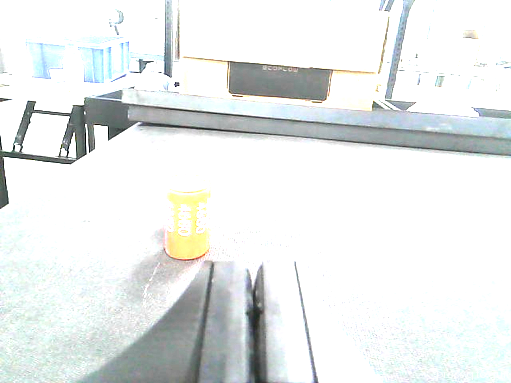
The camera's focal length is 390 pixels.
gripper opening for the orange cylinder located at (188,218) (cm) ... 4
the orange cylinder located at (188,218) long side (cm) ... 9
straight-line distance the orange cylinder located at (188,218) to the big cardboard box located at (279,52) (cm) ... 60
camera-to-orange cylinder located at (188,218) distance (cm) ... 39
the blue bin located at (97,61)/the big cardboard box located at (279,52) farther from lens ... blue bin
